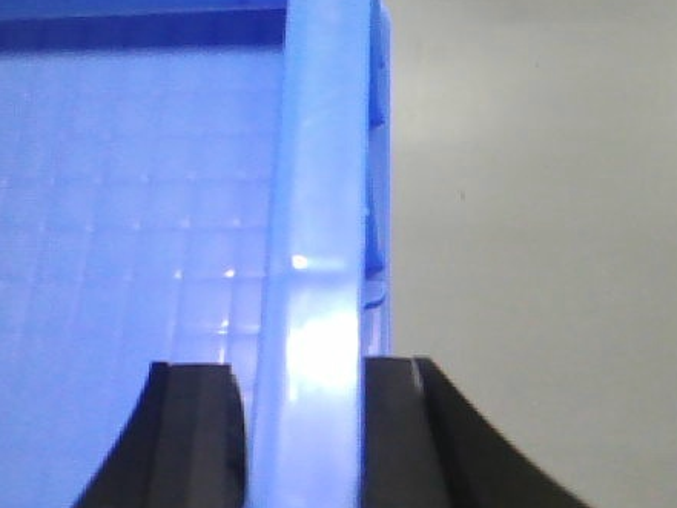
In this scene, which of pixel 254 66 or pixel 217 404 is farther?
pixel 254 66

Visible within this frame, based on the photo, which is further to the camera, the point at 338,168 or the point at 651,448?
the point at 651,448

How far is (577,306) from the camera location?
1.059m

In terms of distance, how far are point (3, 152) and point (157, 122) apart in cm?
6.8

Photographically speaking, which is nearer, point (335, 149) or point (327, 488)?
point (327, 488)

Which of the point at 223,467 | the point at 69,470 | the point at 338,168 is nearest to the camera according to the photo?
the point at 223,467

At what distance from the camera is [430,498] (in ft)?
0.296

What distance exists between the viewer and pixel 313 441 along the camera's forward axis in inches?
4.18

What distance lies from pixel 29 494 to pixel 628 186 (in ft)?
3.160

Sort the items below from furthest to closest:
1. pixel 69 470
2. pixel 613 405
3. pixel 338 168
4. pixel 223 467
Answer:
pixel 613 405 > pixel 69 470 > pixel 338 168 > pixel 223 467

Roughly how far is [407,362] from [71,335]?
203mm

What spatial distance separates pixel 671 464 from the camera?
41.38 inches

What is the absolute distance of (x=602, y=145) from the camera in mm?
1077

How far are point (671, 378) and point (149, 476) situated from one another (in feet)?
3.556

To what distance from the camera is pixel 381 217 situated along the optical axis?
0.286 meters

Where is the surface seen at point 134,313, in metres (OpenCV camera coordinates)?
(-0.076, 0.022, 0.280)

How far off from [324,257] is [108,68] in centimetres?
22.7

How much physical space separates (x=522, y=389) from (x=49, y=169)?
2.799 ft

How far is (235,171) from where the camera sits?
1.039 feet

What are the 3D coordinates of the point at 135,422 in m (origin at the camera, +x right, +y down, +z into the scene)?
(-0.026, 0.022, 0.099)

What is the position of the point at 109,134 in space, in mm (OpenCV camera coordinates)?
(-96, -50, 311)

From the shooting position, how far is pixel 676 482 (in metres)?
1.048

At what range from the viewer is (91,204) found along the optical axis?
0.296 m
